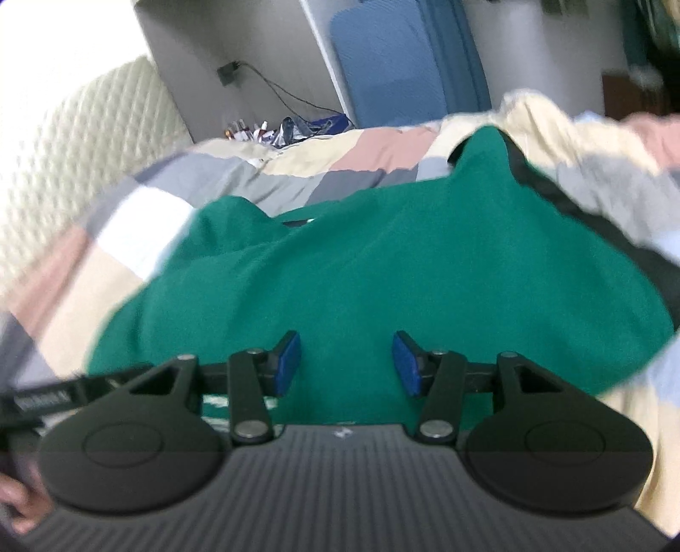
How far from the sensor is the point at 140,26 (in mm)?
719

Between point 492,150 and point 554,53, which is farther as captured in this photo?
point 554,53

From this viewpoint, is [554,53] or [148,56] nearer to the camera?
[148,56]

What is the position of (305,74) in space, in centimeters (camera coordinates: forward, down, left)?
(112.9, -75.9, 15.0)

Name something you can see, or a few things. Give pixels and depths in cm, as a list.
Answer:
- quilted cream headboard (85, 140): 60.9 cm
- blue padded panel (395, 64): 101.1 cm

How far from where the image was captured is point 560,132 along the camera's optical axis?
0.336 metres

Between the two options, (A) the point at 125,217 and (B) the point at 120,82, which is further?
(B) the point at 120,82

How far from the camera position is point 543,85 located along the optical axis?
150.9 centimetres

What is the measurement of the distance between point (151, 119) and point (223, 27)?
61.5 centimetres

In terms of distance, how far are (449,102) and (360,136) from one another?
0.737m

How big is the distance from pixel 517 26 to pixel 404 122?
48.75 inches

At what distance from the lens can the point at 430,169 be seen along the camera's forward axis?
42.3 centimetres

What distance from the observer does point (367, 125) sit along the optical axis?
1.199m

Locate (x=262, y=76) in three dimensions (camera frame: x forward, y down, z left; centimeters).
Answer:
(117.3, -79.6, 34.5)

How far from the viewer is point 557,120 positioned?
35.1 cm

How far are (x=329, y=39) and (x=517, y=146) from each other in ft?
3.530

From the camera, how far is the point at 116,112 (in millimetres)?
686

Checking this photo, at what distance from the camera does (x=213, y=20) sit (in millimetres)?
1005
